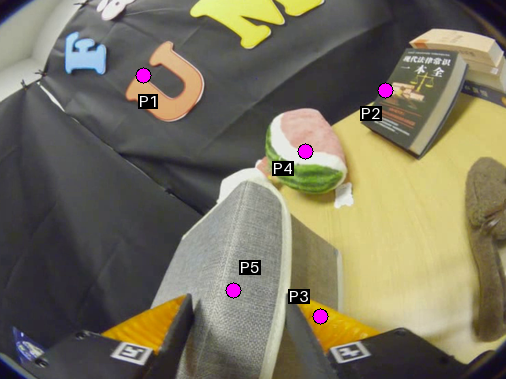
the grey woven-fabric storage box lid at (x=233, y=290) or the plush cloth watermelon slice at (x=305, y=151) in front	grey woven-fabric storage box lid
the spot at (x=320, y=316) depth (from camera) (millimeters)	99
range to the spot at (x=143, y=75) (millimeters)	682
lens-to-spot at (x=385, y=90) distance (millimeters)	368
